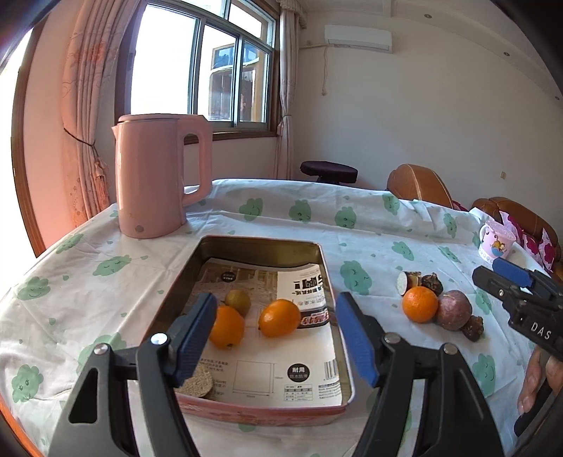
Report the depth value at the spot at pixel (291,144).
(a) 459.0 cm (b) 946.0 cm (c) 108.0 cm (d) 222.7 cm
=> d
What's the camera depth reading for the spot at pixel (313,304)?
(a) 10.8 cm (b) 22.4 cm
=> b
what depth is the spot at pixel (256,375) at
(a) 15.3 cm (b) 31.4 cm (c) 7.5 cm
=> a
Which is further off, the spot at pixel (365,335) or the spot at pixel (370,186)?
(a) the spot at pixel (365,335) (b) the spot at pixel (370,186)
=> b
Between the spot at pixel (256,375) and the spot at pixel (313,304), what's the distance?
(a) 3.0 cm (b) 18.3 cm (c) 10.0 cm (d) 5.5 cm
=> c
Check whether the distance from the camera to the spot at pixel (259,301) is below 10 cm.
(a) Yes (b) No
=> b
